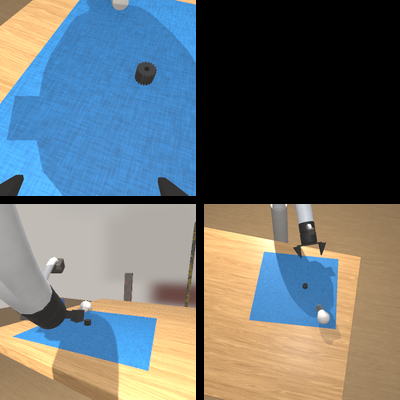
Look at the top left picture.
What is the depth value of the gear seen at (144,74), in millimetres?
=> Maybe 204 mm.
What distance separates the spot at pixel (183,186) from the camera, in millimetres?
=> Somewhere near 160 mm.
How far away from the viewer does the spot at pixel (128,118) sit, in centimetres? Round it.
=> It's 20 cm away.
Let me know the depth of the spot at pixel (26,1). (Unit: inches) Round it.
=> Roughly 72 in from the viewpoint.
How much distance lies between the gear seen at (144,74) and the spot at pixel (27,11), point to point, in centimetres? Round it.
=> ~23 cm
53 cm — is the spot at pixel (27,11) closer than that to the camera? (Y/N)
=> Y.
